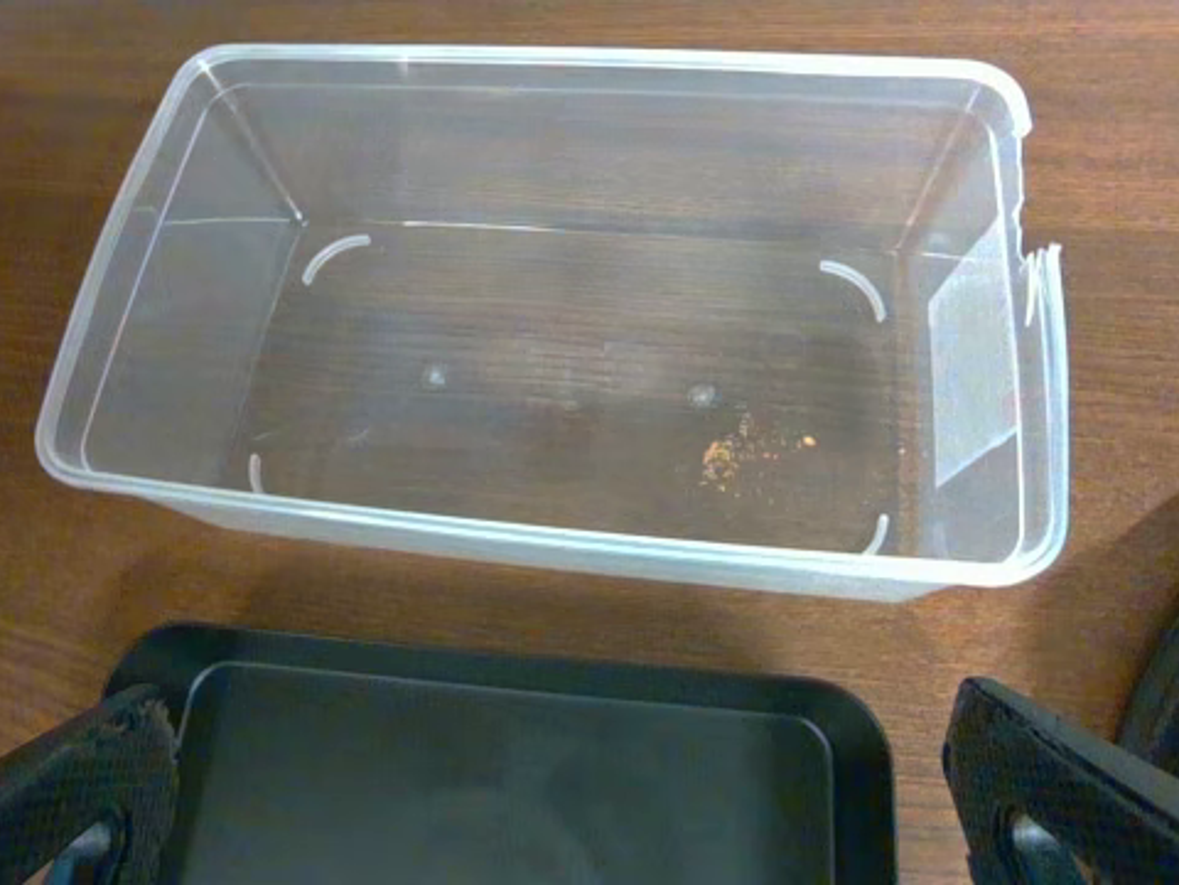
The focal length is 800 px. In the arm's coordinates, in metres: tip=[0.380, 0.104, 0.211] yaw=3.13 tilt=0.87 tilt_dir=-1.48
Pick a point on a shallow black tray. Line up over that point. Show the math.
Shallow black tray: at (386, 763)
Where the gripper would land: (632, 766)
Offset right in the picture ≈ -0.093 m
Offset up in the picture ≈ 0.000 m
Picture right, in the arm's axes = (cos(yaw), sin(yaw)) = (cos(3.13), sin(3.13)) = (-1.000, 0.012)
Picture up, in the arm's axes = (-sin(yaw), cos(yaw)) = (-0.012, -1.000)
Move = offset right × picture right + offset up × picture up = -0.093 × (-1.000, 0.012) + 0.000 × (-0.012, -1.000) = (0.093, -0.001) m
Target = tip + move = (0.380, 0.104) + (0.093, -0.001) = (0.473, 0.103) m
Length of the move = √(0.093² + (-0.001)²) = 0.093 m
Already lined up (within 0.02 m)? 0.093 ≥ 0.02, so no
